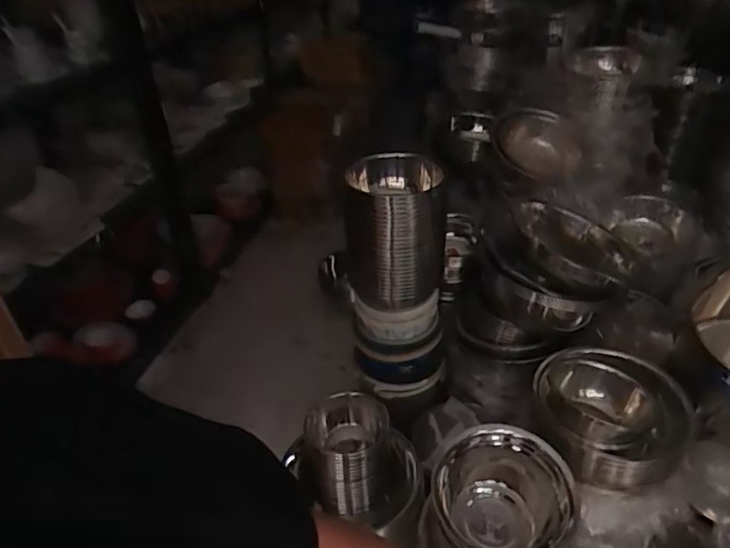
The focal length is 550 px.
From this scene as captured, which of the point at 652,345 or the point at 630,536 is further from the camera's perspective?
the point at 652,345

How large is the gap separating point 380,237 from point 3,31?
1.264m

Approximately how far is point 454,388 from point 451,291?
298 mm

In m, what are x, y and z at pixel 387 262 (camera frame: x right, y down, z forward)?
(0.055, -0.028, 1.314)

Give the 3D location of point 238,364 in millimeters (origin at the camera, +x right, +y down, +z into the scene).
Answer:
(-501, 361, 2216)

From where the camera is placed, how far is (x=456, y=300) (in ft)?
5.625

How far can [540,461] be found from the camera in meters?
1.119

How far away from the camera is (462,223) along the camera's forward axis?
1.830 metres

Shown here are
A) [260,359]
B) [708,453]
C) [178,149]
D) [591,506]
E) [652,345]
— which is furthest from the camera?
[178,149]

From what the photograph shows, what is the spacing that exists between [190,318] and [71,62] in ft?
3.434

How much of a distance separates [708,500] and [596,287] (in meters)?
0.644

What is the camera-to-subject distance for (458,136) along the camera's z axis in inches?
84.14

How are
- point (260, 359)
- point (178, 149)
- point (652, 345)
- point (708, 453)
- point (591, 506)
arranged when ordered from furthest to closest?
point (178, 149) → point (260, 359) → point (652, 345) → point (708, 453) → point (591, 506)

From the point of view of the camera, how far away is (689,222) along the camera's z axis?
1973 mm

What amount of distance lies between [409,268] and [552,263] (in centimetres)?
37.2

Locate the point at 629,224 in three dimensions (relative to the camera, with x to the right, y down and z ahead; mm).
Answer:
(1044, -195, 2100)

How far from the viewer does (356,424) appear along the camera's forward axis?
1348mm

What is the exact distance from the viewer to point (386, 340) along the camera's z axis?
58.43 inches

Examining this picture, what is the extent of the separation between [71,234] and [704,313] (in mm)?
1864

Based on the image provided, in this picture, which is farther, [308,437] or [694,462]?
[694,462]

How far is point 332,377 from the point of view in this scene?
2.044 meters

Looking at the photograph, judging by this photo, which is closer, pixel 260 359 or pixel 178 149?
pixel 260 359

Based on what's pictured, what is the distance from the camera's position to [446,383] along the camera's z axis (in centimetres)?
165.8
